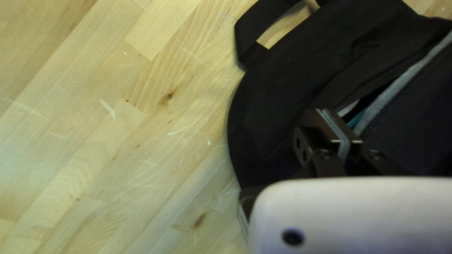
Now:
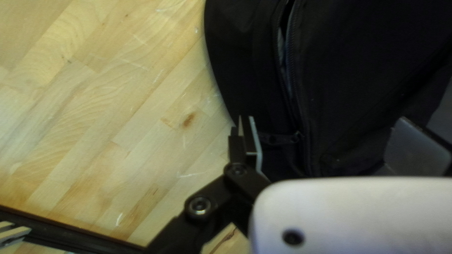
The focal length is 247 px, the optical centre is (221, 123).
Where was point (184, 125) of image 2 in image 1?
[195, 226]
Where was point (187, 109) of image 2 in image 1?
[198, 211]
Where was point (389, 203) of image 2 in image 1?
on the gripper
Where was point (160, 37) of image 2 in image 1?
[172, 156]
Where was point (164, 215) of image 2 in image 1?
out of view
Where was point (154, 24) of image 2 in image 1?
[166, 147]
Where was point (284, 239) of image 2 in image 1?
on the gripper
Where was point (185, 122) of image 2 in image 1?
[196, 223]
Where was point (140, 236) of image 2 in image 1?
out of view
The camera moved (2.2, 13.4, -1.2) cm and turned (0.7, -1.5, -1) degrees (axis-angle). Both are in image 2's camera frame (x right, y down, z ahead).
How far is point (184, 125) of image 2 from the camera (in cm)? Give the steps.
In image 1: (195, 226)
Lens distortion: small
Without the rotation = (195, 226) rotated by (-0.7, 1.5, 1) degrees = (200, 229)
Disparity in y = 229 - 125 = 104 px
Pixels from centre = 229 - 123 = 106 px
Depth = (focal length × move down - pixels from centre × move ahead) / disparity = (247 × 13.4 - 106 × (-1.2)) / 104 = (3309.8 - (-127.2)) / 104 = 3437 / 104 = 33.0 cm
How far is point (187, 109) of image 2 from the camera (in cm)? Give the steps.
In image 1: (198, 211)
Lens distortion: small
Without the rotation = (198, 211) rotated by (-0.7, 1.5, 1) degrees = (203, 214)
Disparity in y = 214 - 109 = 105 px
Pixels from centre = 214 - 123 = 91 px
Depth = (focal length × move down - pixels from centre × move ahead) / disparity = (247 × 13.4 - 91 × (-1.2)) / 105 = (3309.8 - (-109.2)) / 105 = 3419 / 105 = 32.6 cm
